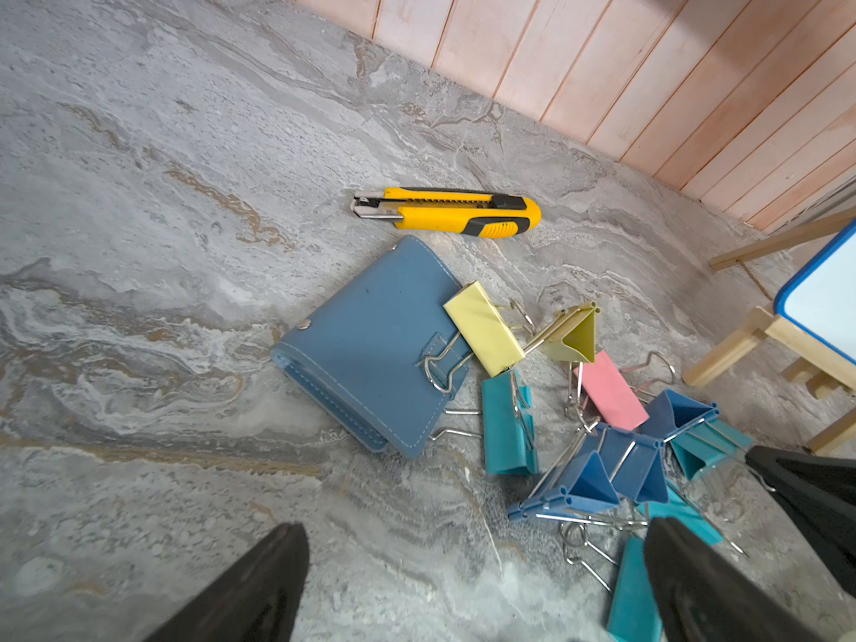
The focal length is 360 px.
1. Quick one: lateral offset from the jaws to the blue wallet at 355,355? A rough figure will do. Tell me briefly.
From here, 6 cm left.
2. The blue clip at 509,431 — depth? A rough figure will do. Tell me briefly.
Roughly 19 cm.
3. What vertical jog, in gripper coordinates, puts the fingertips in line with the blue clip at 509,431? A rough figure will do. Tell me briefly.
The gripper should go 5 cm down.
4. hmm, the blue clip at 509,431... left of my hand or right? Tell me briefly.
Confirmed: right.
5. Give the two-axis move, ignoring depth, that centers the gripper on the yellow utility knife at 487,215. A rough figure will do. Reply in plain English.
1 cm right and 4 cm up to line up with the yellow utility knife at 487,215.
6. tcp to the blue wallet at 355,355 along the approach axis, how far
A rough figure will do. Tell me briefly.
Still 8 cm.
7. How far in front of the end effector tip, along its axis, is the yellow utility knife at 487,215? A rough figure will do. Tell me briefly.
21 cm in the pointing direction.
